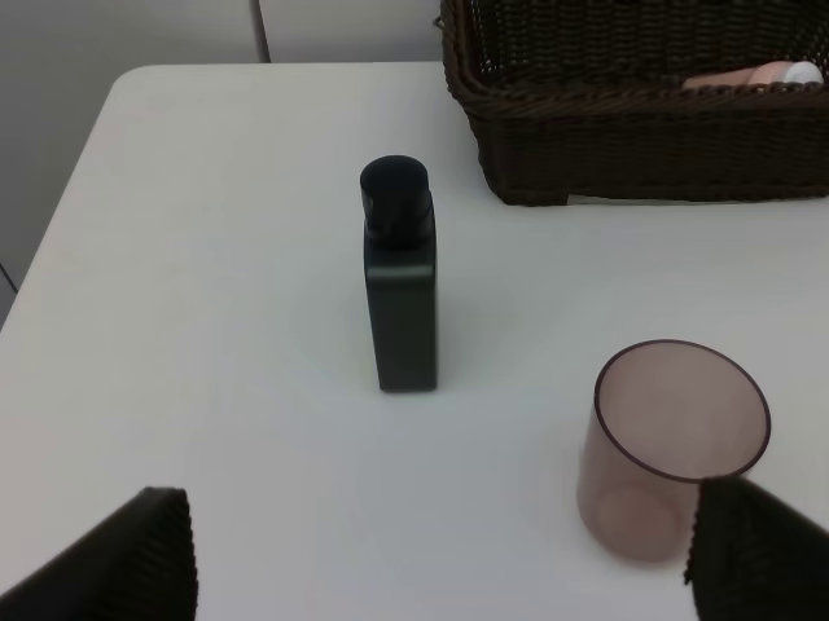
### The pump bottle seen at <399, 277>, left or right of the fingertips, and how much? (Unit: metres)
Left: 0.012 m

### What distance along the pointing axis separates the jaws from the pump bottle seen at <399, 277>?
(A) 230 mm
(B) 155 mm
A

